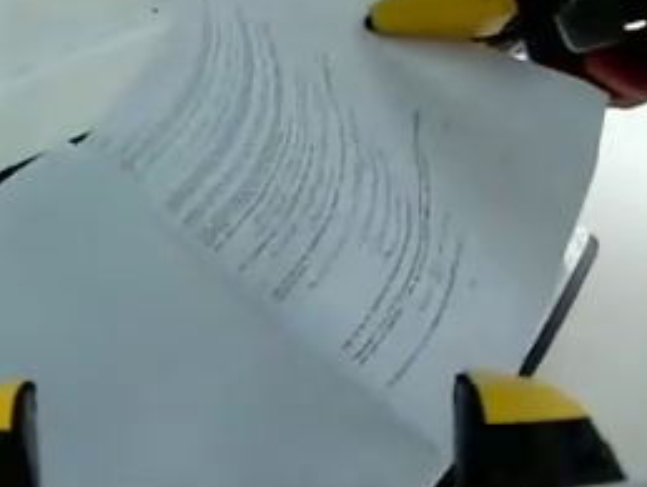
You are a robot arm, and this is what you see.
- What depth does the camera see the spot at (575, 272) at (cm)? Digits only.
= 30.6
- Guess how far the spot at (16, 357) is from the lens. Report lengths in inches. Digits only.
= 8.6
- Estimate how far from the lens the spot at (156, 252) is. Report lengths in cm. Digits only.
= 27.1
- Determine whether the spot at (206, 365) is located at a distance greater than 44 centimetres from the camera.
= no
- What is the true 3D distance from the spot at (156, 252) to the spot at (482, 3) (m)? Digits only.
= 0.201
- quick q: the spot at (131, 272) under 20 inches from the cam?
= yes
